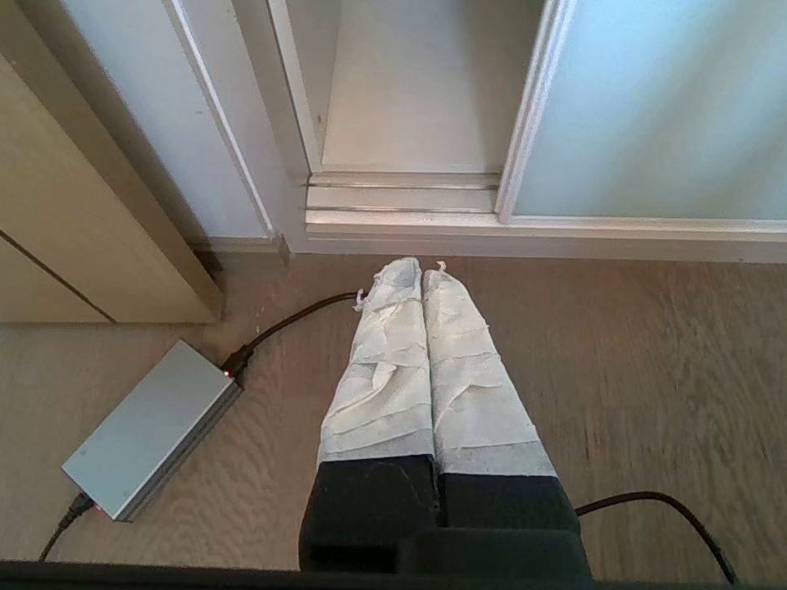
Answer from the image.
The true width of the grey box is 11.1 centimeters.
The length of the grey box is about 21.4 centimeters.
